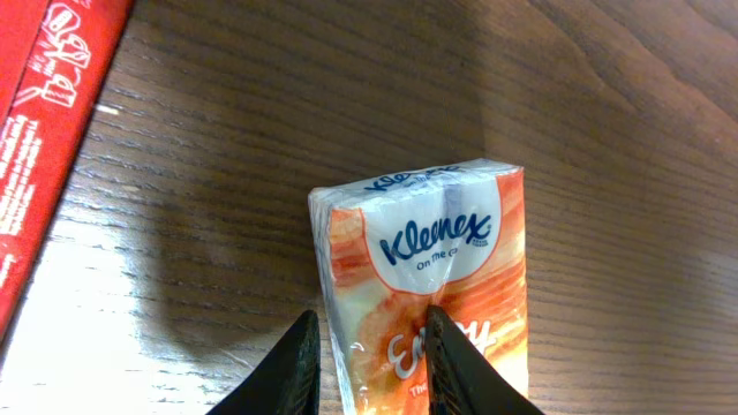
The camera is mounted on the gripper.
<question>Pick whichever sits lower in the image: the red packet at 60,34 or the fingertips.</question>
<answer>The fingertips are lower in the image.</answer>
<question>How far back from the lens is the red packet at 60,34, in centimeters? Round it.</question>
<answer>About 7 cm.</answer>
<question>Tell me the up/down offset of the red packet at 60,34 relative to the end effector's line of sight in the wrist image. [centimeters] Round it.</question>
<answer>Estimate: 7 cm up.</answer>
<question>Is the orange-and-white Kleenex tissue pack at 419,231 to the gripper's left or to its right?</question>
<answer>Pretty sure it's right.</answer>
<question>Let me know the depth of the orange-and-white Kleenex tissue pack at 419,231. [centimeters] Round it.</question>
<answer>It's 8 cm away.</answer>
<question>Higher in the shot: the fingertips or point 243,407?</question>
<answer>The fingertips are higher in the shot.</answer>
